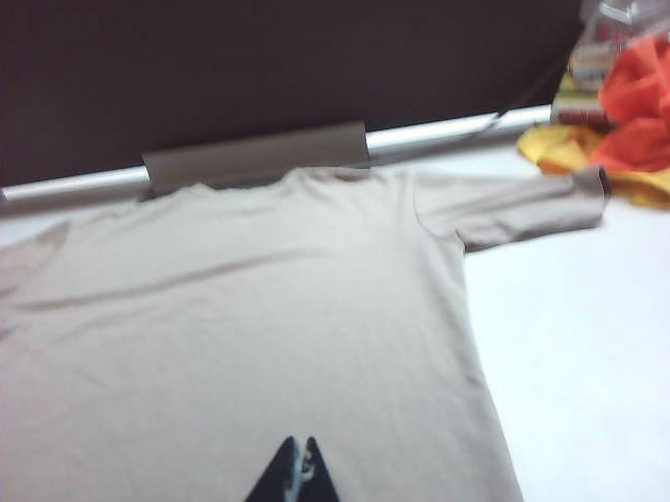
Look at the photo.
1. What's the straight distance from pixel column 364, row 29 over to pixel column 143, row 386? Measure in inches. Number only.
21.9
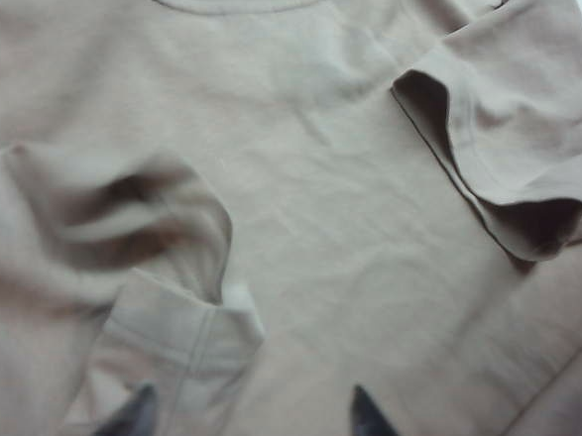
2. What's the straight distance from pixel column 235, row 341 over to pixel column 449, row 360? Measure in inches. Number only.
4.7
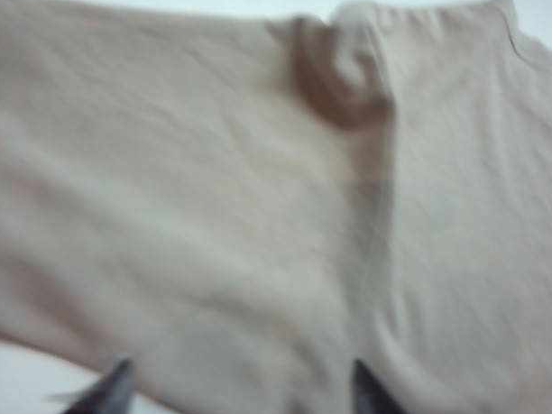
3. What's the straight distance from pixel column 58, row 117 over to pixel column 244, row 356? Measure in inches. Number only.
5.0
